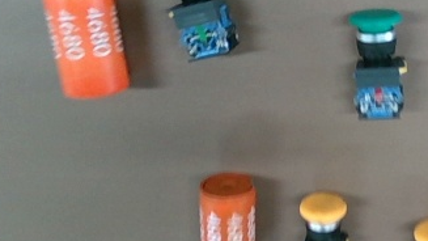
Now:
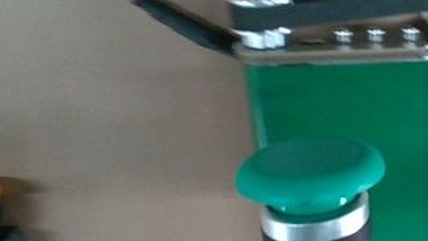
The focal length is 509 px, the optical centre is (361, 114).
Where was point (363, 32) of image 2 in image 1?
out of view
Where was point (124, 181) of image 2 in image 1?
out of view
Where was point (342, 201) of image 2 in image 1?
out of view
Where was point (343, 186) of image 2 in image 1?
out of view
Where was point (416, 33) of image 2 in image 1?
out of view
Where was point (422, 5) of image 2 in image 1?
out of view
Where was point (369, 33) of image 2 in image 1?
out of view
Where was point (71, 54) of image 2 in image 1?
out of view
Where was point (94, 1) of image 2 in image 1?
out of view
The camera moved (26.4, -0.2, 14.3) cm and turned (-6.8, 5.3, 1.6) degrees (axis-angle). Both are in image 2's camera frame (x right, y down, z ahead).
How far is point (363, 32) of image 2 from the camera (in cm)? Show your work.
Same point in image 1: out of view, so can't triangulate
Estimated depth ≈ 22.6 cm
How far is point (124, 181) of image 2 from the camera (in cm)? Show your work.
Same point in image 1: out of view, so can't triangulate
Estimated depth ≈ 31.8 cm
